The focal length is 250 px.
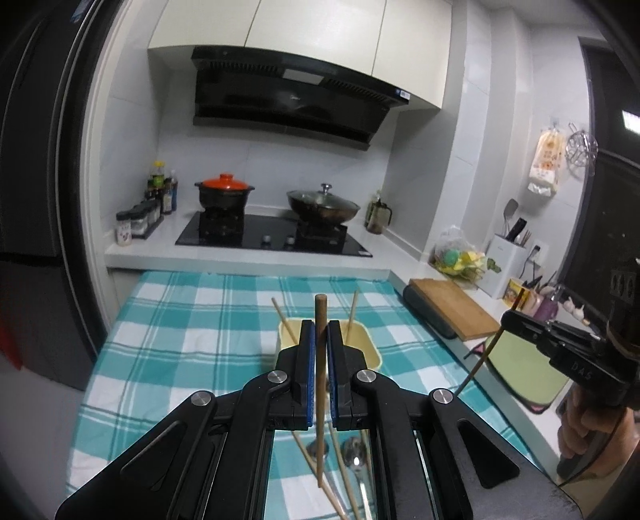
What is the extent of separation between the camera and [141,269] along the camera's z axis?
634 mm

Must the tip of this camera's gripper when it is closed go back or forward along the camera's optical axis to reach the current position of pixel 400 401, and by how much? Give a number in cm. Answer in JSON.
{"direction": "back", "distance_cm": 5.9}

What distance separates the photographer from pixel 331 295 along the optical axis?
0.760 meters

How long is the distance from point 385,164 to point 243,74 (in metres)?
0.909

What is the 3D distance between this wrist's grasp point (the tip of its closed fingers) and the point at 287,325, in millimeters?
295

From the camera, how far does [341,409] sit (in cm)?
7.6

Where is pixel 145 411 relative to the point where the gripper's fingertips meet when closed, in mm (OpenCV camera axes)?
(-289, 211, 150)

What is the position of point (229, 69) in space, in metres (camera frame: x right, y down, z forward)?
(-0.342, -0.757, 0.685)

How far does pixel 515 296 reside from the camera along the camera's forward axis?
76.1 centimetres

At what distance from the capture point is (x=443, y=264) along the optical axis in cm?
95.1

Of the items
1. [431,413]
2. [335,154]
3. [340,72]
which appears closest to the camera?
[431,413]

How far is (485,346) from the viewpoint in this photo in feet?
1.673

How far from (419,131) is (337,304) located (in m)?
0.945

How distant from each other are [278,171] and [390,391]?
123.6 centimetres

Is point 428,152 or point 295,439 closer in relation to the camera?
point 295,439

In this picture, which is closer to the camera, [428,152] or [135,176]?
[135,176]

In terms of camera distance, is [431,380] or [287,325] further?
[431,380]

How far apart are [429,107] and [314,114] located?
54.8 centimetres

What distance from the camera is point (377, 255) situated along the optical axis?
1010 mm

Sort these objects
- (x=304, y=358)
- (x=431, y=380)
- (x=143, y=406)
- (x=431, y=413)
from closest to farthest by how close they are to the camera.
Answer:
(x=431, y=413) < (x=304, y=358) < (x=143, y=406) < (x=431, y=380)

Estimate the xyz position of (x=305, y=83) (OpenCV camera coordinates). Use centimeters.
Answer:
(-5.3, -75.3, 82.6)

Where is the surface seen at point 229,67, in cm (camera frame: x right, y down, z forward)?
(-33.9, -75.1, 67.0)

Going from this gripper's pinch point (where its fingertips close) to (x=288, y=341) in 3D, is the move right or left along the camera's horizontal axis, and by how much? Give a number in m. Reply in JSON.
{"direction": "left", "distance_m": 0.050}

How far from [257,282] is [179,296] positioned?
0.241 m

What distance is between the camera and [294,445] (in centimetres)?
31.5

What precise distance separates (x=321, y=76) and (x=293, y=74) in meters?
0.110

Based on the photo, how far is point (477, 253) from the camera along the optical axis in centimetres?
83.1
